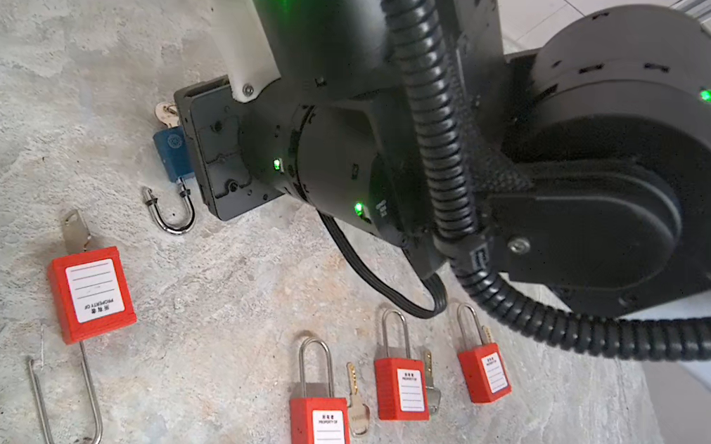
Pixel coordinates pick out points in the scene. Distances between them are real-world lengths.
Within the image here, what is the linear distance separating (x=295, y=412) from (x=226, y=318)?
0.261 ft

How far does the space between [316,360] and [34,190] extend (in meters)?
0.231

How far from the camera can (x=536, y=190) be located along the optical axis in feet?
0.450

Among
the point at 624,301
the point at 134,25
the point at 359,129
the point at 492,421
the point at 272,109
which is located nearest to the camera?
the point at 624,301

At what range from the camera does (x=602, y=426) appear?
631mm

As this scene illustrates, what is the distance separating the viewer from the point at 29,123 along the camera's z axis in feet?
0.869

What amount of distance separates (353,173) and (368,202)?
0.042 feet

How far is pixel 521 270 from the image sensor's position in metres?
0.151

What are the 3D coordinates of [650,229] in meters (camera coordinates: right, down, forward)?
(0.068, 0.002, 0.131)

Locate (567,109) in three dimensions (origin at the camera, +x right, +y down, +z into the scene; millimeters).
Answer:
(53, -27, 140)

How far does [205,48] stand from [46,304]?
0.236m

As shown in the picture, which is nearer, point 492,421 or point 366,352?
point 366,352

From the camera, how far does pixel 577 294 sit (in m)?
0.159

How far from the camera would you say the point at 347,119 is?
0.184 metres

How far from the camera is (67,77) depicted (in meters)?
0.292

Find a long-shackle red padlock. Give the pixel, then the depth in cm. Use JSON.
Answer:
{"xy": [91, 296], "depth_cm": 24.3}

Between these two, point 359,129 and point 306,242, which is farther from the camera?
point 306,242

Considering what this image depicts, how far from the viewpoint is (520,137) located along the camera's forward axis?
0.148 metres
